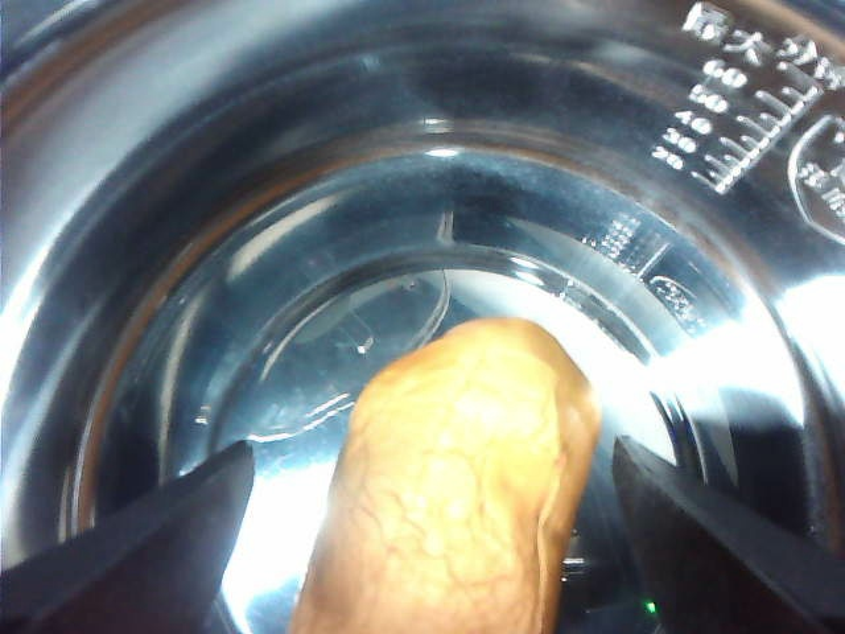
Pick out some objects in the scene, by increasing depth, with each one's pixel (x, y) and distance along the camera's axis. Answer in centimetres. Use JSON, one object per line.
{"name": "brown bread roll", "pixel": [460, 478], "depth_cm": 10.0}
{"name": "stainless steel pot", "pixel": [222, 218], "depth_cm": 15.5}

